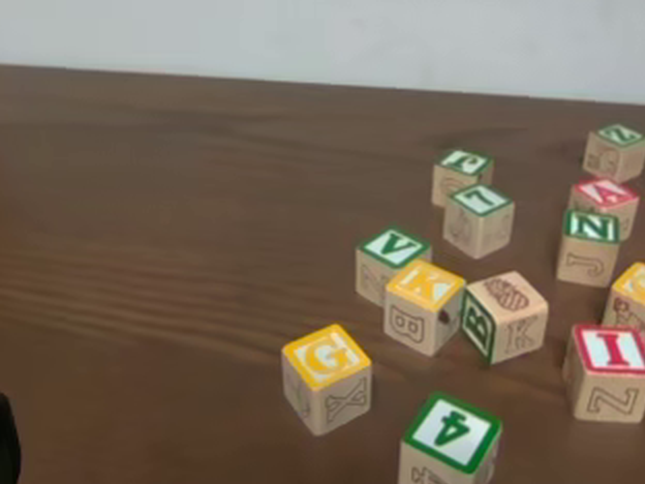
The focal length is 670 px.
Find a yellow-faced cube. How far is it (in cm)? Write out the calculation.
Pixel: (323, 358)
Edges: (306, 335), (348, 420)
Size in pixels = √((348 − 306)² + (420 − 335)²) = 95 px
Real size ≈ 4.1 cm
Distance = focal length × real size ÷ size in pixels = 670 × 4.1 ÷ 95 = 28.9 cm
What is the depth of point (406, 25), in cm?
59.2
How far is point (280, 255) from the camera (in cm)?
40.6
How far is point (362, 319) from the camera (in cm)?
35.6
